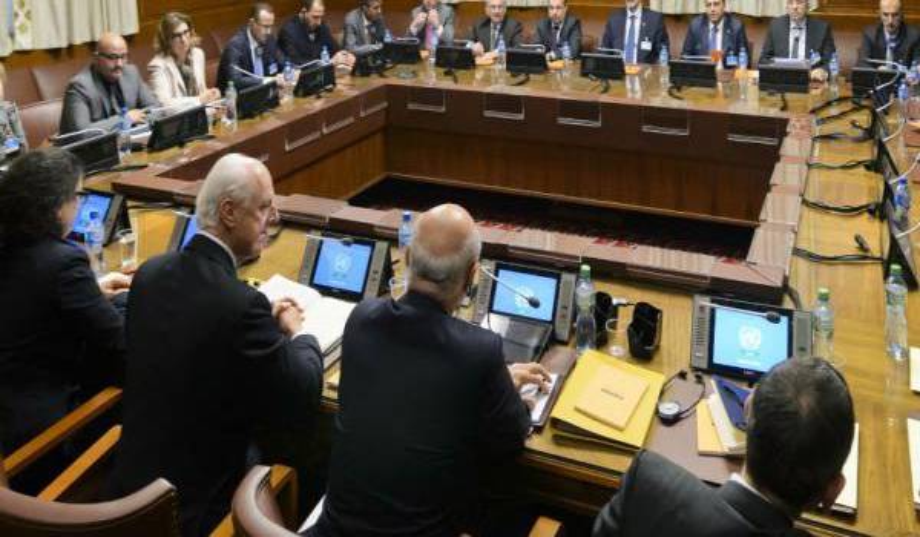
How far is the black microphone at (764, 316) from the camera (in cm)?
212.3
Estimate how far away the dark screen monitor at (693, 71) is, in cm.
506.2
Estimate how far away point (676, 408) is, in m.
1.961
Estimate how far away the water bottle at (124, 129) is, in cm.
387.2
